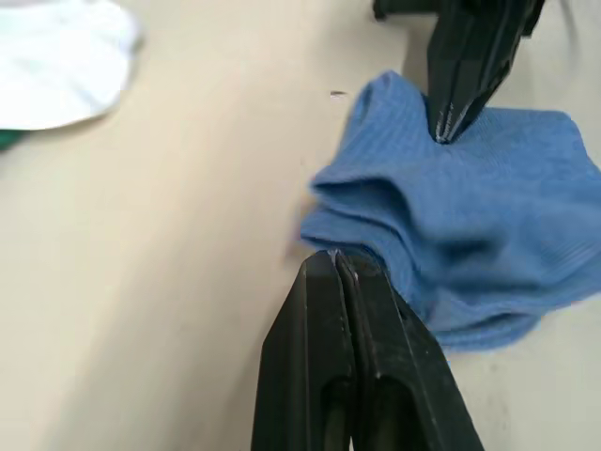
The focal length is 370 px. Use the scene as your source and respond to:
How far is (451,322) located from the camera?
4.12 inches

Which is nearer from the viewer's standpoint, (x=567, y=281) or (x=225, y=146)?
(x=567, y=281)

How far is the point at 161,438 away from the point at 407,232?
9.1 cm

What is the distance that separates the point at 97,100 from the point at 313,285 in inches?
5.59

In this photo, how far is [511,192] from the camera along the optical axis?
124 millimetres

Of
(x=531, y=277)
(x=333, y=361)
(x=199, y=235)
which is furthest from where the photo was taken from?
(x=199, y=235)

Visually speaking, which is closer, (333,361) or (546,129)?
(333,361)

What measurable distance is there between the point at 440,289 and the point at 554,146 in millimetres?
78

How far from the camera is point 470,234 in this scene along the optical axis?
0.368 feet

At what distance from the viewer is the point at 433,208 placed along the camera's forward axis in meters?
0.113

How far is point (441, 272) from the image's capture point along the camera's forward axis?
4.39 inches

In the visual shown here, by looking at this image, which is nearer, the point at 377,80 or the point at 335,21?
the point at 377,80

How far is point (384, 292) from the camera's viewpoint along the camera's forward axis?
7.1 centimetres

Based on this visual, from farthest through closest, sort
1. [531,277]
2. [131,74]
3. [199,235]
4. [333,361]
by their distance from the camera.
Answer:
1. [131,74]
2. [199,235]
3. [531,277]
4. [333,361]

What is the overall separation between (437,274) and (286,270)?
0.049m

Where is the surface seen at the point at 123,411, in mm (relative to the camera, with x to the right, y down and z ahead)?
(-49, 53, 106)

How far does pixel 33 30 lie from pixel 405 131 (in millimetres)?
177

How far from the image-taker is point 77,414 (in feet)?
0.346

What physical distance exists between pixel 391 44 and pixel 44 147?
0.171 m

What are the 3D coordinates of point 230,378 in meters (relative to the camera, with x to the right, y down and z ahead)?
(-0.019, 0.046, 0.111)

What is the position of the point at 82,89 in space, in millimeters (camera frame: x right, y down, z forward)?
(-92, -59, 161)

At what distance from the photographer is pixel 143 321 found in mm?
119

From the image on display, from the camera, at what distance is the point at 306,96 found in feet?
0.571
